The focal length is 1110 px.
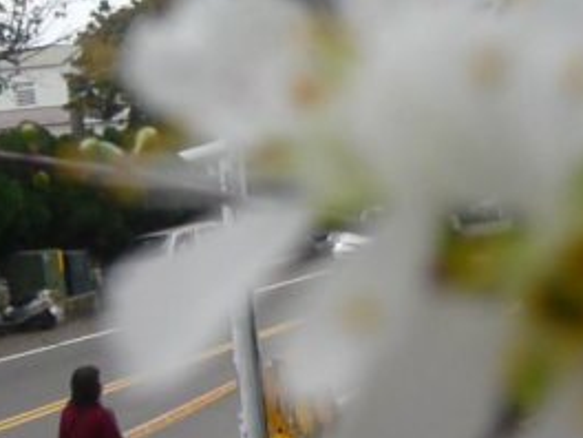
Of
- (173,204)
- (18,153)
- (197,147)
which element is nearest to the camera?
(197,147)

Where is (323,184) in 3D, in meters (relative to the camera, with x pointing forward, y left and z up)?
(0.30, -0.01, 0.01)

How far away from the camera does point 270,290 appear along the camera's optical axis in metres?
0.34

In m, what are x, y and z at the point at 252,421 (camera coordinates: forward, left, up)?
(5.09, 0.17, -0.92)

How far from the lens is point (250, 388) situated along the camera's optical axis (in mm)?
4667

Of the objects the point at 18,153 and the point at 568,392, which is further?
the point at 18,153

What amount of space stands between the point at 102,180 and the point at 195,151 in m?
0.08

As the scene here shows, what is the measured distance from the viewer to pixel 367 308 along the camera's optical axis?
261 millimetres

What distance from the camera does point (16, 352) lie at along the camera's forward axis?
46.8 feet

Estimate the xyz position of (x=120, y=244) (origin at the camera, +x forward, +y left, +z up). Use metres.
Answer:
(0.47, 0.07, -0.01)

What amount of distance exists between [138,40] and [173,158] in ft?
0.39

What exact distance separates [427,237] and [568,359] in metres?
0.06

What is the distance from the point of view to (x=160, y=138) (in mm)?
426

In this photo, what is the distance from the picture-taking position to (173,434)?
9465 mm

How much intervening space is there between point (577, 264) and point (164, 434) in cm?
940

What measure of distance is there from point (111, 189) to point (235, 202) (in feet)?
0.47

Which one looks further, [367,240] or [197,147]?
[197,147]

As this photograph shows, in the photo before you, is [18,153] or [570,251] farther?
[18,153]

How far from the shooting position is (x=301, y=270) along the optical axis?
0.32m

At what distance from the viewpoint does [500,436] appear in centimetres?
28

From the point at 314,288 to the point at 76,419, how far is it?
5579mm

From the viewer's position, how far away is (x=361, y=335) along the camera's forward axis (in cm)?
26

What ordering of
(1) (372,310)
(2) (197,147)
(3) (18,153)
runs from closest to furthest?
1. (1) (372,310)
2. (2) (197,147)
3. (3) (18,153)
